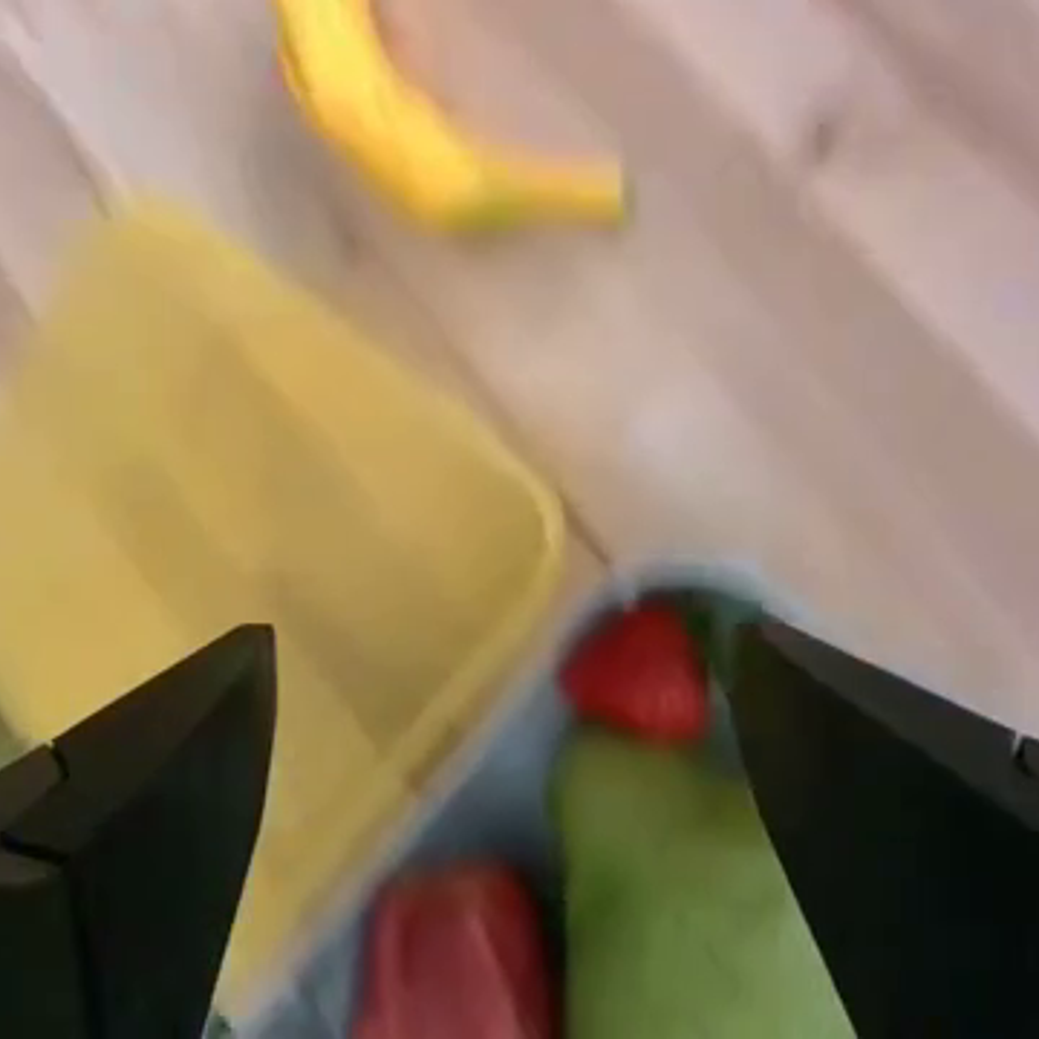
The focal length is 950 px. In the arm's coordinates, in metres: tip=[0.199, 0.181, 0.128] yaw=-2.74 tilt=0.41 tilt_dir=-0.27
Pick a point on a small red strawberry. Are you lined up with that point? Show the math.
Small red strawberry: at (636, 673)
Where the gripper would land: (652, 531)
Gap right in the image ≈ 0.000 m
Gap up in the image ≈ -0.028 m
Image right, in the arm's axes = (cos(yaw), sin(yaw)) = (cos(-2.74), sin(-2.74)) = (-0.920, -0.391)
Image up, in the arm's axes = (-sin(yaw), cos(yaw)) = (0.391, -0.920)
Move = gap right × image right + gap up × image up = 0.000 × (-0.920, -0.391) + (-0.028) × (0.391, -0.920) = (-0.011, 0.026) m
Goal = tip + move = (0.199, 0.181) + (-0.011, 0.026) = (0.188, 0.207) m
Distance to move = √((-0.011)² + 0.026²) = 0.028 m
Lined up (within 0.02 m)? 0.028 ≥ 0.02, so no
